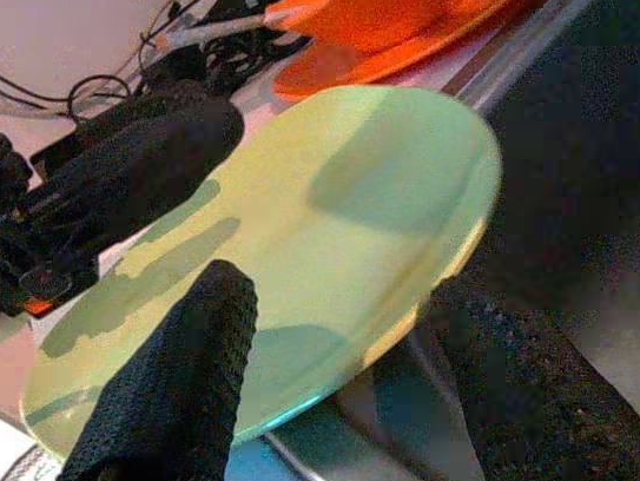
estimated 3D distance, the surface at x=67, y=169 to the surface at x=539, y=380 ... 135 millimeters
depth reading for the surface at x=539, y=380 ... 67 millimeters
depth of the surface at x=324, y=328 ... 152 millimeters
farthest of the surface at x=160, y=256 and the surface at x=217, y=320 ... The surface at x=160, y=256
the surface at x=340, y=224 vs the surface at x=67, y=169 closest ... The surface at x=67, y=169
